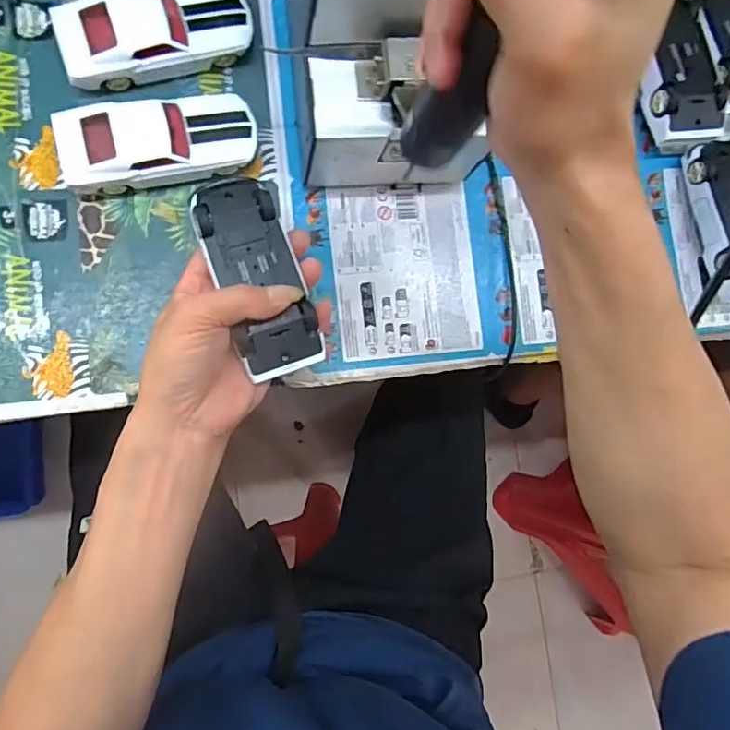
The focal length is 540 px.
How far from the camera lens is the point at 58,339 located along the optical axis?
35.9 centimetres

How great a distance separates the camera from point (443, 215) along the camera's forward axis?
419mm

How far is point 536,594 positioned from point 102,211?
3.869 ft

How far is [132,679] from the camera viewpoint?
1.041ft

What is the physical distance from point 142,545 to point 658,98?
1.591ft

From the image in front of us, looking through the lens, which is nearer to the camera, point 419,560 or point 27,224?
point 27,224

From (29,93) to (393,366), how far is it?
322mm

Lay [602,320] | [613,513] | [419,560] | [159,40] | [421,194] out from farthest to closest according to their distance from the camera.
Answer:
1. [419,560]
2. [421,194]
3. [159,40]
4. [613,513]
5. [602,320]

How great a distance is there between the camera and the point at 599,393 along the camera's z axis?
277mm

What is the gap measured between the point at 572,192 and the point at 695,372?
0.11 meters

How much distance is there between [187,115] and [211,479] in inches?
9.62

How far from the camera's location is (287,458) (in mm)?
1126

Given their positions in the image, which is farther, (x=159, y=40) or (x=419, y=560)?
(x=419, y=560)

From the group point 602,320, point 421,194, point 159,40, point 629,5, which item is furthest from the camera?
point 421,194

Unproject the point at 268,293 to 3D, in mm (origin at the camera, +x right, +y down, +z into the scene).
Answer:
(-58, -43, 319)

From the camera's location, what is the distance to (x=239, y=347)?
32.8 centimetres

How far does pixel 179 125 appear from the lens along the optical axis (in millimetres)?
358

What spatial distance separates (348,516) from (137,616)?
325 millimetres

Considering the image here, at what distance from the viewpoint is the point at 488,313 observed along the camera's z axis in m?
0.42

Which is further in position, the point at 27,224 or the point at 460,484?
the point at 460,484

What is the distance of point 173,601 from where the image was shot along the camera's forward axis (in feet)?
1.11

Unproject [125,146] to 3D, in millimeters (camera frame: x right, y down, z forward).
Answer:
(-156, -143, 343)

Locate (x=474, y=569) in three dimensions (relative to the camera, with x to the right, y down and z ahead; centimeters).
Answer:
(11.3, 21.3, 57.9)
